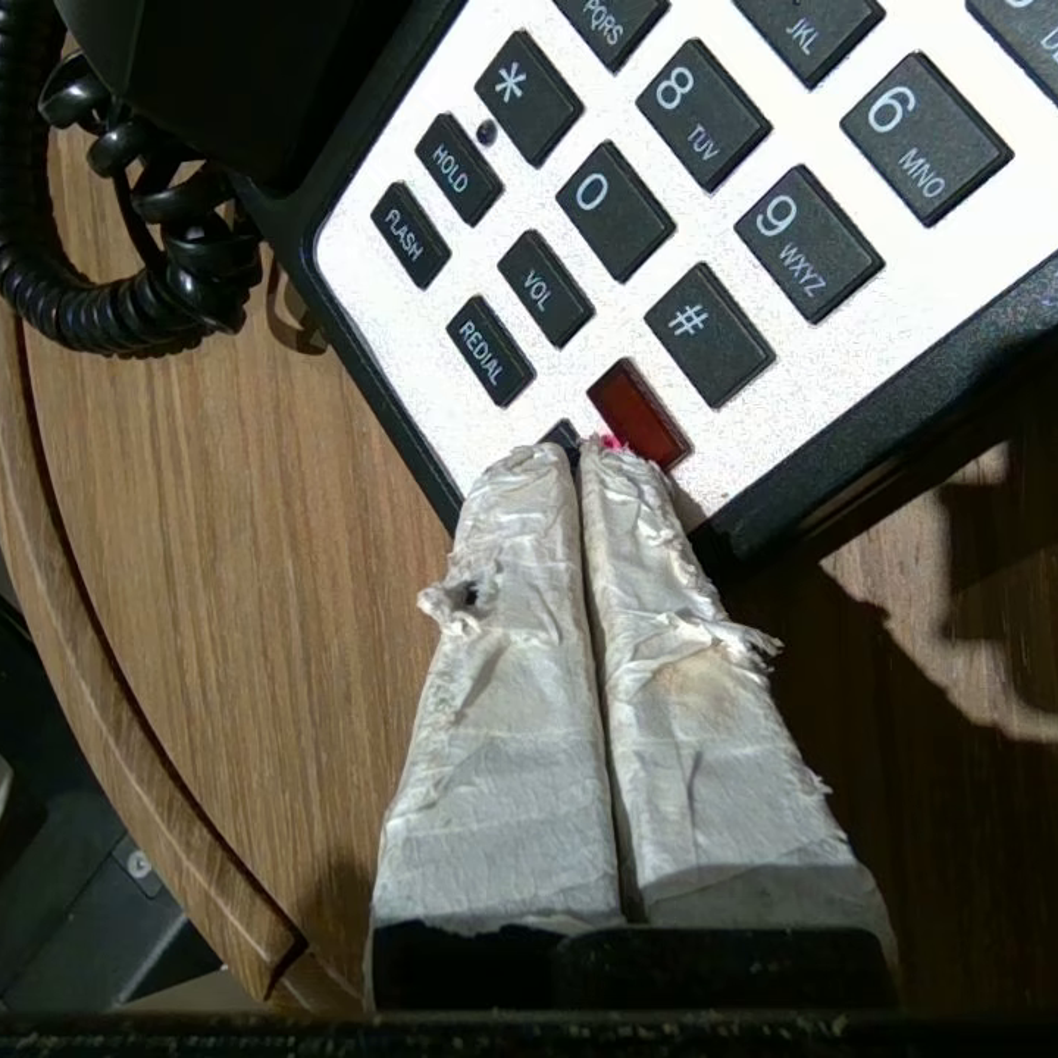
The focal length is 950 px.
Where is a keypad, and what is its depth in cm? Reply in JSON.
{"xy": [678, 177], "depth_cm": 11.3}
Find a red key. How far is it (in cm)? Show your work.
Pixel: (637, 412)
Edge pixels: (604, 374), (672, 468)
Size in pixels = √((672 - 604)² + (468 - 374)²) = 116 px
Real size ≈ 1.5 cm
Distance = focal length × real size / size in pixels = 950 × 1.5 / 116 = 12.3 cm
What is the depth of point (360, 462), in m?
0.190
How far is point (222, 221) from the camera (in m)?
0.173
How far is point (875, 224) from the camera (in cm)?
10.1
